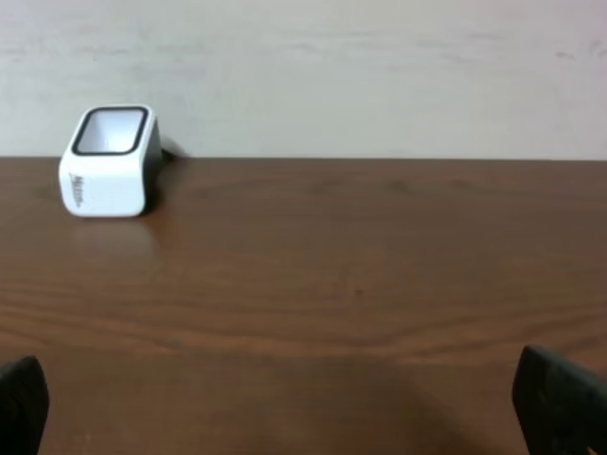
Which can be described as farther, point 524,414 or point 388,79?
point 388,79

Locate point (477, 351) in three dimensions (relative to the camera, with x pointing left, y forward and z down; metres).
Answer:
(-0.118, 0.325, 0.084)

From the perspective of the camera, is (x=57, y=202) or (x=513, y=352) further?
(x=57, y=202)

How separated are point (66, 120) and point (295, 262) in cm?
39.7

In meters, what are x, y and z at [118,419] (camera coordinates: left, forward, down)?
(0.113, 0.275, 0.117)

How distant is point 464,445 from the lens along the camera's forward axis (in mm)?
265

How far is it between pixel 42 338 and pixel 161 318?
87 millimetres

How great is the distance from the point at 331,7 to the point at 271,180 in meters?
0.204

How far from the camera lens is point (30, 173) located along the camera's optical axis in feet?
1.890

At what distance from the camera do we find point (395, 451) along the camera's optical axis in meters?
0.261

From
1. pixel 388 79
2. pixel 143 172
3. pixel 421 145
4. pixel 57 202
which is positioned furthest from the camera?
pixel 421 145

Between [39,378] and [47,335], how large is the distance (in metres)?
0.285

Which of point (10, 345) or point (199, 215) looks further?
point (199, 215)

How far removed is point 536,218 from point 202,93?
401 millimetres

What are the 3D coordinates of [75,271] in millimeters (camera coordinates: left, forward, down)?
(204, 401, 39)

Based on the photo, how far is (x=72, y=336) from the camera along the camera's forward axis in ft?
1.092

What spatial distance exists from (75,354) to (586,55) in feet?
1.944

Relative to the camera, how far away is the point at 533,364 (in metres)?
0.092

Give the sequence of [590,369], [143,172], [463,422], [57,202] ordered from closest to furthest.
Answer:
[463,422], [590,369], [143,172], [57,202]

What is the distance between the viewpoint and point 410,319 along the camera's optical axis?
0.352m

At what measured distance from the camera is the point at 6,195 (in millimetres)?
525

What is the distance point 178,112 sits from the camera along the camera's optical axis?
58.3cm

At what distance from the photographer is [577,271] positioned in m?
0.403
